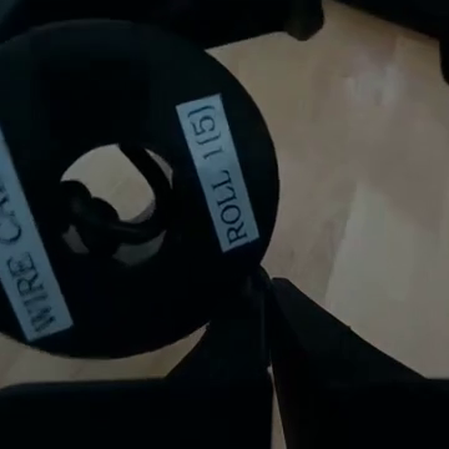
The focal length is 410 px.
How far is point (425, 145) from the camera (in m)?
0.243
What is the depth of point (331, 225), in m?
0.191
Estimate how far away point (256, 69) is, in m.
0.267
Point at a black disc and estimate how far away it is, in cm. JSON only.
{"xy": [89, 85], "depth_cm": 7.9}
